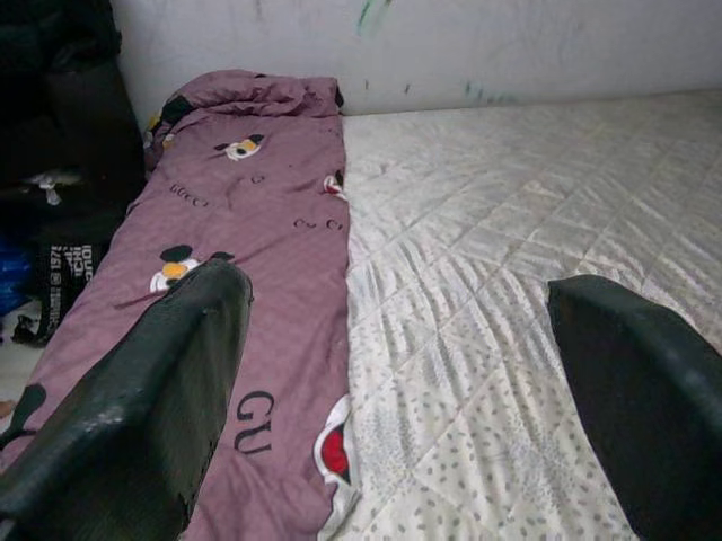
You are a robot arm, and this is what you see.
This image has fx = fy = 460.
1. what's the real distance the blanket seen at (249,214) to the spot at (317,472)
554 millimeters.
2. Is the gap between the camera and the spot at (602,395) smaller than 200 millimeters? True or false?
True.
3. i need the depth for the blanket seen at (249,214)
887 millimeters.
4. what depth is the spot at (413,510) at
451 millimeters.
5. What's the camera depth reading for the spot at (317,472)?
458 millimeters.
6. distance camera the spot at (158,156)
1321 millimeters.
